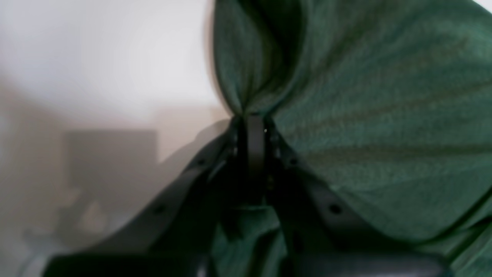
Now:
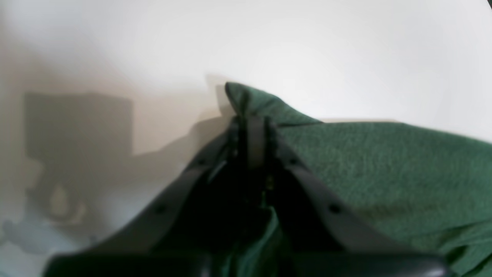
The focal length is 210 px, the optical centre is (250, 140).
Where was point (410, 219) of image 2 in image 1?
[434, 163]
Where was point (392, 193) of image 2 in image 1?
[409, 138]
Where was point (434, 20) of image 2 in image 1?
out of view
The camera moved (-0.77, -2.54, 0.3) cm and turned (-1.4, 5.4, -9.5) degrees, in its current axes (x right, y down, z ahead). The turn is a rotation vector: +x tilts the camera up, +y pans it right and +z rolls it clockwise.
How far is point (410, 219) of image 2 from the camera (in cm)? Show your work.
Match in image 1: (434, 163)
Lens distortion: small
Without the rotation = (434, 163) rotated by (1.4, -5.4, 9.5) degrees = (396, 183)
Disparity in y = 183 - 219 = -36 px
Pixels from centre = 183 - 140 = 43 px
Depth = (focal length * move down - pixels from centre * move ahead) / disparity = (210 * (-2.54) - 43 * 0.3) / (-36) = (-533.4 - 12.9) / (-36) = -546.3 / (-36) = 15.2 cm
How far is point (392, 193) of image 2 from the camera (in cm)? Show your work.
Match in image 1: (409, 138)
Lens distortion: small
Without the rotation = (409, 138) rotated by (1.4, -5.4, 9.5) degrees = (379, 156)
Disparity in y = 156 - 193 = -37 px
Pixels from centre = 156 - 140 = 16 px
Depth = (focal length * move down - pixels from centre * move ahead) / disparity = (210 * (-2.54) - 16 * 0.3) / (-37) = (-533.4 - 4.8) / (-37) = -538.2 / (-37) = 14.5 cm
